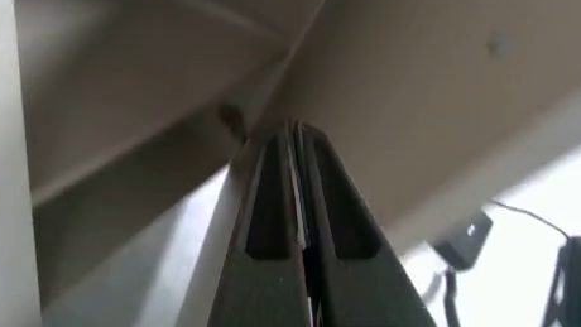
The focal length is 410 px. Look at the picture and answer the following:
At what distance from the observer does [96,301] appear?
2.138 feet

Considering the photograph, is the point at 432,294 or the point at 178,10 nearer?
the point at 178,10

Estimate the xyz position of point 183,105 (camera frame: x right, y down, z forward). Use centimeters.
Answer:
(-10.9, -5.9, 41.1)

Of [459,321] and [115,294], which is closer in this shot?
[115,294]

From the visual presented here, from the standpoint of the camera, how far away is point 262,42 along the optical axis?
54.4 cm

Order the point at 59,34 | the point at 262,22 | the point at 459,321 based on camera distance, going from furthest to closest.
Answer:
the point at 459,321, the point at 262,22, the point at 59,34

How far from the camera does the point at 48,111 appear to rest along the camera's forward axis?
0.337m

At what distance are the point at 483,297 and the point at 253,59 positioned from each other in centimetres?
84.2

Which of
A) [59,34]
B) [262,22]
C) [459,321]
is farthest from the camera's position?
[459,321]

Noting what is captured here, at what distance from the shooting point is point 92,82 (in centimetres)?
37.7

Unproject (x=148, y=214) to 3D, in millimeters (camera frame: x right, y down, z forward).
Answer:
(-219, 78, 619)

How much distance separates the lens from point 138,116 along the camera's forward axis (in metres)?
0.376

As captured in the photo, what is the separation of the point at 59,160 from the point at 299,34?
0.357 m

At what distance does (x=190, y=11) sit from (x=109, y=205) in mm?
306

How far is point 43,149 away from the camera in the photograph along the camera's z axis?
315 mm

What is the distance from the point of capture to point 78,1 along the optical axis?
43.9 cm

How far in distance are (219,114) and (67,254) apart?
0.325 metres

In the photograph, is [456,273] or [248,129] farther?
[456,273]

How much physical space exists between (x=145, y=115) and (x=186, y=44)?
0.133 m

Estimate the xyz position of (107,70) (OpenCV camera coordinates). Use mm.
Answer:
(-182, -93, 396)

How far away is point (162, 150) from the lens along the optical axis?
0.698 metres

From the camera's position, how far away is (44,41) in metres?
0.382

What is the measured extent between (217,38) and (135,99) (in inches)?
6.49
